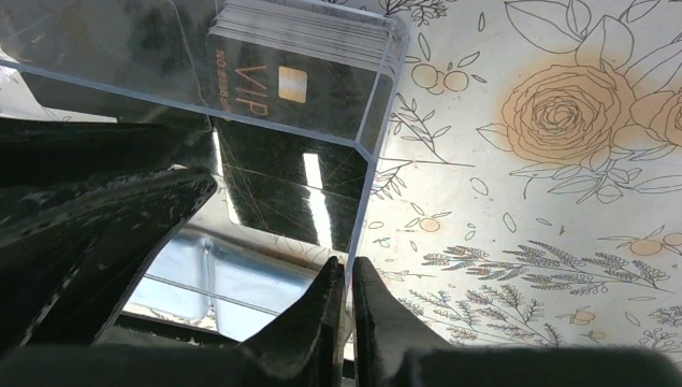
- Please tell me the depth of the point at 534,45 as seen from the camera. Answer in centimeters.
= 14.0
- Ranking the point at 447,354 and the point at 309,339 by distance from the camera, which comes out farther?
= point at 309,339
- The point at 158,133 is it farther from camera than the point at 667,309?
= no
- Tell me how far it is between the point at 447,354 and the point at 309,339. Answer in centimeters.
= 5.2
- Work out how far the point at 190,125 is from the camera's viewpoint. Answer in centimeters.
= 16.5
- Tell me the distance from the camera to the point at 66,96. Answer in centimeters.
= 20.5
